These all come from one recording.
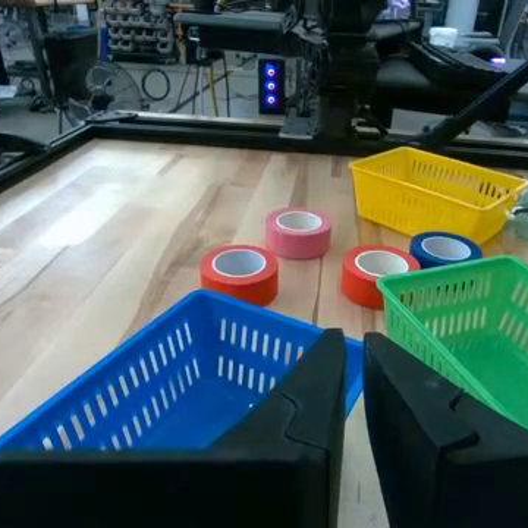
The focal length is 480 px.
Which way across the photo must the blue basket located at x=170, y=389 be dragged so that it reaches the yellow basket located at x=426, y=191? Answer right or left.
right
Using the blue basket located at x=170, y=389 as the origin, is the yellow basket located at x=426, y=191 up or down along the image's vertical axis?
up
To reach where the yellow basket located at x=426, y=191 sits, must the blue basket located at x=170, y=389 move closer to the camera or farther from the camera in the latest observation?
farther
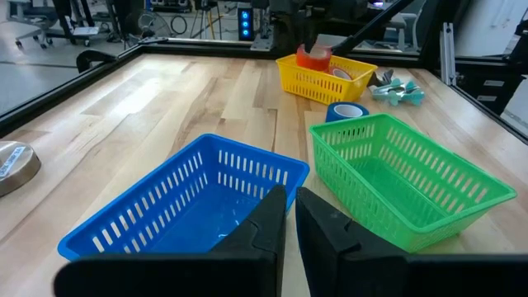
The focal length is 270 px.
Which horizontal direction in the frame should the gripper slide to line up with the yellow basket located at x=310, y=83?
right
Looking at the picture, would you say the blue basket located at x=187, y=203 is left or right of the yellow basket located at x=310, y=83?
left
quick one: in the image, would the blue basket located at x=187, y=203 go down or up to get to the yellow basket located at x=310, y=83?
up
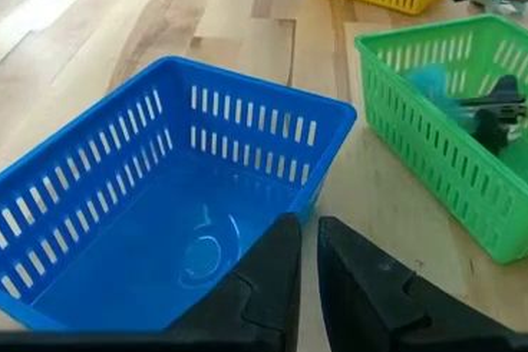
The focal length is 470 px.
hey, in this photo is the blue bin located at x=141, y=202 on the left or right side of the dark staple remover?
left
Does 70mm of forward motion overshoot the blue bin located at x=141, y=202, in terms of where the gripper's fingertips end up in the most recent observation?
no
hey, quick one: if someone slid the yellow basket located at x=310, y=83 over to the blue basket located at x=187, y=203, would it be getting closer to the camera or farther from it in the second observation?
closer
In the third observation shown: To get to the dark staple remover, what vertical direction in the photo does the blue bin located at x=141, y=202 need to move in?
up
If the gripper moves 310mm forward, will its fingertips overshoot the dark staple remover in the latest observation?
yes
